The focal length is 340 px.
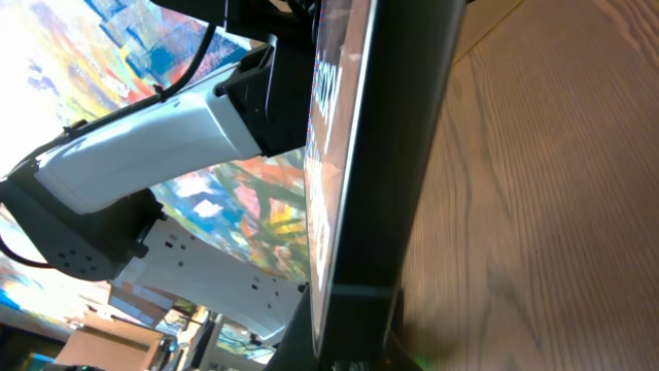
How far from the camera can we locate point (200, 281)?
13.89 inches

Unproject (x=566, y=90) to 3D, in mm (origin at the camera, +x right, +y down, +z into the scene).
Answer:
(304, -118, 418)

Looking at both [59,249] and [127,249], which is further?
[127,249]

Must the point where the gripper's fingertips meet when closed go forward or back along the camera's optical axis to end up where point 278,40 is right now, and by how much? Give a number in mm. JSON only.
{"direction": "forward", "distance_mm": 92}

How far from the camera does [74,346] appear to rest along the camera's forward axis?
3.466m

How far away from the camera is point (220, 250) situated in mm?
381

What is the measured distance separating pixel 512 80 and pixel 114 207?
22.13 inches

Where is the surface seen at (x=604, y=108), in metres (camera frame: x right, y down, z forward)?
(0.304, -0.082, 0.362)

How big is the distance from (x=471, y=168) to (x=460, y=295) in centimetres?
19.5

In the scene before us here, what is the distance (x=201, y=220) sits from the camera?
1.449 meters

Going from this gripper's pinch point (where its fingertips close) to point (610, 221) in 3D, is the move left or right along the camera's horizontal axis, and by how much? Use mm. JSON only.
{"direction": "right", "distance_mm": 262}

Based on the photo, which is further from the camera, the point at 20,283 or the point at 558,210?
the point at 20,283

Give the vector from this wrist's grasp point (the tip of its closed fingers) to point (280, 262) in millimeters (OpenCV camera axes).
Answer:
(-220, 341, 1510)

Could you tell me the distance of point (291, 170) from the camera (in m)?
1.095

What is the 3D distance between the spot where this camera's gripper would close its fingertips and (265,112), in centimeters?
14.7

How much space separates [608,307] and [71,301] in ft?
13.353

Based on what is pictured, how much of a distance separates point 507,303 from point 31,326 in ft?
18.517

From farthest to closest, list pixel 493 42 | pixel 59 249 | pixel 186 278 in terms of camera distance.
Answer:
pixel 493 42
pixel 186 278
pixel 59 249

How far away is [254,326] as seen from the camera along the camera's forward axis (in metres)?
0.378

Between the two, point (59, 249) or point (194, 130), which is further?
point (59, 249)

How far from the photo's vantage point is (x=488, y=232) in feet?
1.388

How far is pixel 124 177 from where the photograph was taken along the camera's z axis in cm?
25.7

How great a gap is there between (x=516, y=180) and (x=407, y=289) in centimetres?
22.1

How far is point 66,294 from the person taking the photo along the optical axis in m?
3.044

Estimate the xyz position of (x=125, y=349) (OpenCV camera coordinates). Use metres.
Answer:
(-2.158, 1.778, 3.546)

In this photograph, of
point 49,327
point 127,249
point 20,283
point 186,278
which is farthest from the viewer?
point 49,327

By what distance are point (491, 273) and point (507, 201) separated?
0.311ft
